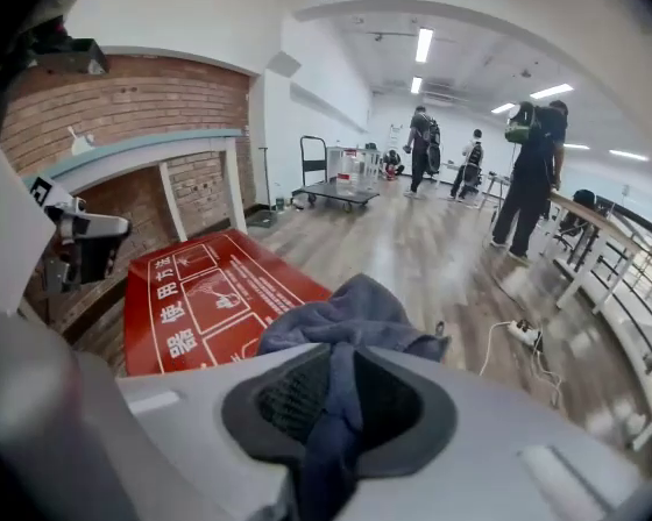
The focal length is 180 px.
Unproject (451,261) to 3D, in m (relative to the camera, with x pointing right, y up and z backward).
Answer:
(0.967, -0.006, -1.167)

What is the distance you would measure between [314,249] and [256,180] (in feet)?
3.649

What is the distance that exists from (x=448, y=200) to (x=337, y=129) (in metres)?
2.794

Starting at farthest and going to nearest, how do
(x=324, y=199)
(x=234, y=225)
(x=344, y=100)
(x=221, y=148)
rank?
1. (x=344, y=100)
2. (x=324, y=199)
3. (x=234, y=225)
4. (x=221, y=148)

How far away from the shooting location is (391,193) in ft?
9.683

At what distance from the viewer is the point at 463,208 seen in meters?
2.577

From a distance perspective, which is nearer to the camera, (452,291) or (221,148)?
(221,148)

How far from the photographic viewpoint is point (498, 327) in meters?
0.651

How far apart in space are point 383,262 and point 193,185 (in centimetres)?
155.1

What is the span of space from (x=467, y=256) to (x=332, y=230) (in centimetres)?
121.0

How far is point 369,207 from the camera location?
2144mm

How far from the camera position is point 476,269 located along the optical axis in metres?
1.077

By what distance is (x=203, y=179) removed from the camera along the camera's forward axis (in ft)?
3.999

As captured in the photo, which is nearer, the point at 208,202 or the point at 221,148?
the point at 221,148

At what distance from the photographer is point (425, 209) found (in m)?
2.244

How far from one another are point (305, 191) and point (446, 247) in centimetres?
167.0

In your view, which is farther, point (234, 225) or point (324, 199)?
point (324, 199)

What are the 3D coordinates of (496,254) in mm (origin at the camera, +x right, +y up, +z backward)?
(1665, 60, -1272)

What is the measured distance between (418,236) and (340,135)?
10.769 ft

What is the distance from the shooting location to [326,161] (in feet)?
7.485

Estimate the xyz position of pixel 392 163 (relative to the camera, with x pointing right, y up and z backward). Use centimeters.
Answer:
(182.6, 272.9, -430.0)

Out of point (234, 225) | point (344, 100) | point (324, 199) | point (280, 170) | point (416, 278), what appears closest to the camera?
point (234, 225)

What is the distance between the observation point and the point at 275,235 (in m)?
1.453
